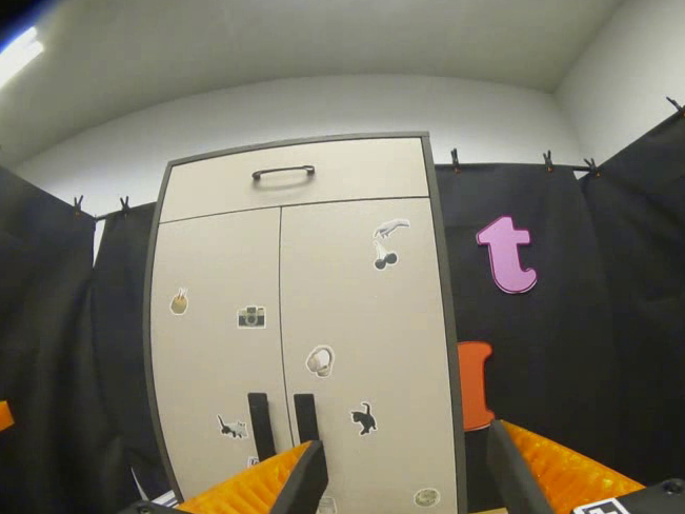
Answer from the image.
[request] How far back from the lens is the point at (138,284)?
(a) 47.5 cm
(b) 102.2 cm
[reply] b
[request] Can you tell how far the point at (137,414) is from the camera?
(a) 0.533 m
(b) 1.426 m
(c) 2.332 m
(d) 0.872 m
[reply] d
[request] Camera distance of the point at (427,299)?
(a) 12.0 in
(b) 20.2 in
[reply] b
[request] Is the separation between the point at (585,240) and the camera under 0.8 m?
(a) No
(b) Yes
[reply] a
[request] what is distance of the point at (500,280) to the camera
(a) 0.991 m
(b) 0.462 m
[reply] a
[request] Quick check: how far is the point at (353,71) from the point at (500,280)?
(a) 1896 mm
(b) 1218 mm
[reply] a
